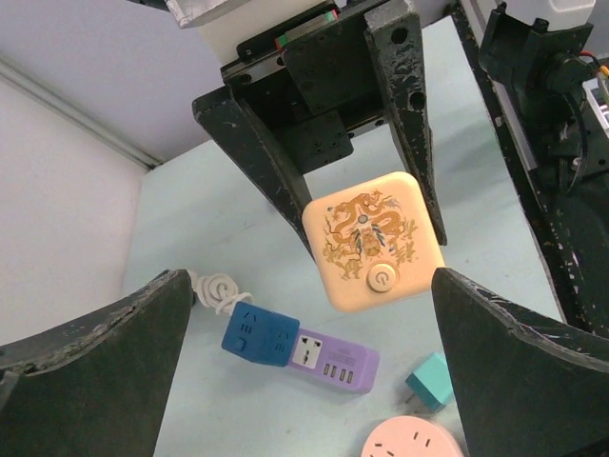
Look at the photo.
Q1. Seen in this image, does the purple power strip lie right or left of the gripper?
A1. Right

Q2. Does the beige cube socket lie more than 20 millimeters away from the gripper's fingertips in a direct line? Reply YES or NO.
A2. YES

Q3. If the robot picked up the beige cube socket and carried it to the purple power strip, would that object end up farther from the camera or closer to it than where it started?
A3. Farther

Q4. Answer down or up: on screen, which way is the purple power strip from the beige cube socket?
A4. Down

